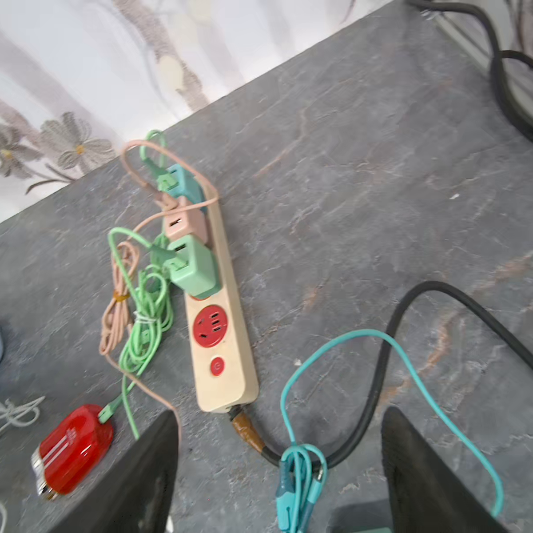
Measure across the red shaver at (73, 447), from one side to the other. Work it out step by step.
True span ≈ 5.2 cm
Edges: (54, 429), (93, 467)
Span in the image = √((93 - 54)² + (467 - 429)²) = 54 px
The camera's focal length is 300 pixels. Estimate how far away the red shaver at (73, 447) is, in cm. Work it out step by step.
Depth = focal length · true span / span in the image = 300 · 5.2 / 54 = 28.9 cm
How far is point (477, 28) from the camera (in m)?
0.346
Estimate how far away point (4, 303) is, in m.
0.451
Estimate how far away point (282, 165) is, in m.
0.367
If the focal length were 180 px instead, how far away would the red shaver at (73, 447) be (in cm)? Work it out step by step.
Depth = focal length · true span / span in the image = 180 · 5.2 / 54 = 17.3 cm
